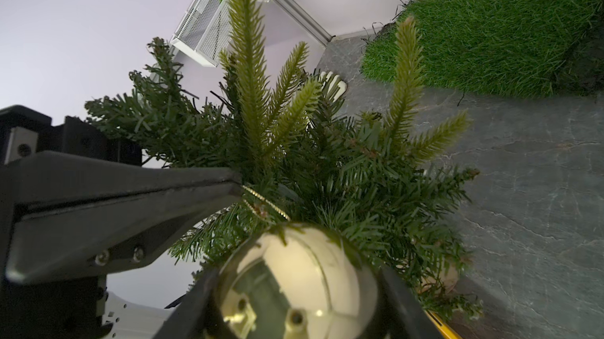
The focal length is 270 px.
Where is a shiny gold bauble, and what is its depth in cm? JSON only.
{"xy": [299, 322], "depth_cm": 6.6}
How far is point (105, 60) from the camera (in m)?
0.67
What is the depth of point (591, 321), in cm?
23.6
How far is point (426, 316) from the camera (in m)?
0.07
